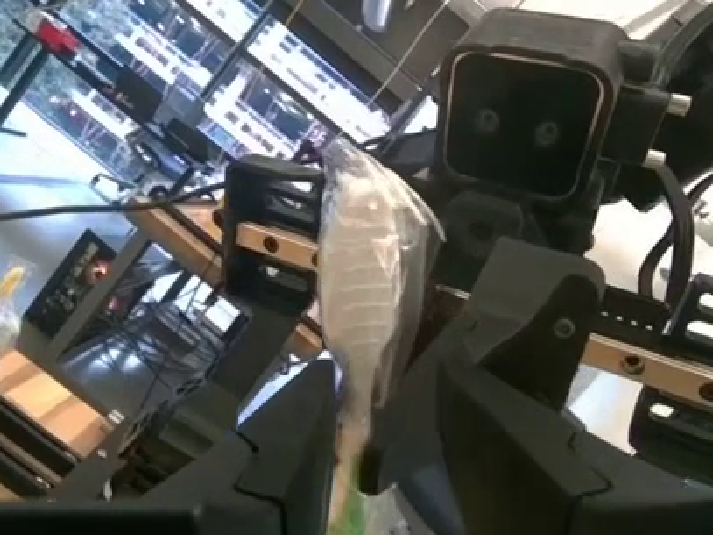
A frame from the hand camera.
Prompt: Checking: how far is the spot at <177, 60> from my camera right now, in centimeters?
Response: 406.6cm from the camera.

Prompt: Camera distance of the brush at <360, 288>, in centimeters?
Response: Somewhere near 10.0cm.

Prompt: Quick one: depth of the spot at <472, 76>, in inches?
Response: The camera is 6.8in from the spot at <472, 76>.

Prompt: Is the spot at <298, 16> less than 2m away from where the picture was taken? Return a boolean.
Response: False

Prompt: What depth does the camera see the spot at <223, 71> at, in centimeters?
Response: The camera is 406.9cm from the spot at <223, 71>.

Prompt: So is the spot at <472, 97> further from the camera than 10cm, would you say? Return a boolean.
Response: True

